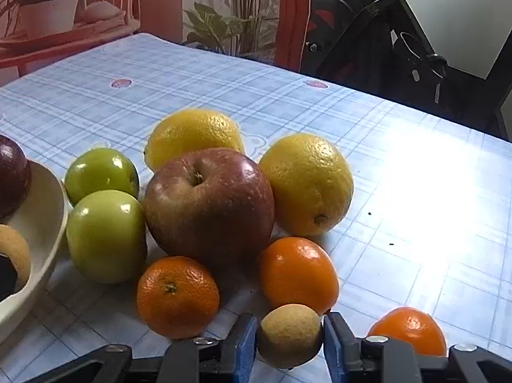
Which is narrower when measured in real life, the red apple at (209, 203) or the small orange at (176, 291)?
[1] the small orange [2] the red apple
[1] the small orange
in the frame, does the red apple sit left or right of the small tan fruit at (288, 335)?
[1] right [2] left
[2] left
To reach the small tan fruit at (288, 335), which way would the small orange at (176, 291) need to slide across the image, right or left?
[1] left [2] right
[2] right
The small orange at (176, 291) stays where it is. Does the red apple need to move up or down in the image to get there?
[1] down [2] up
[1] down
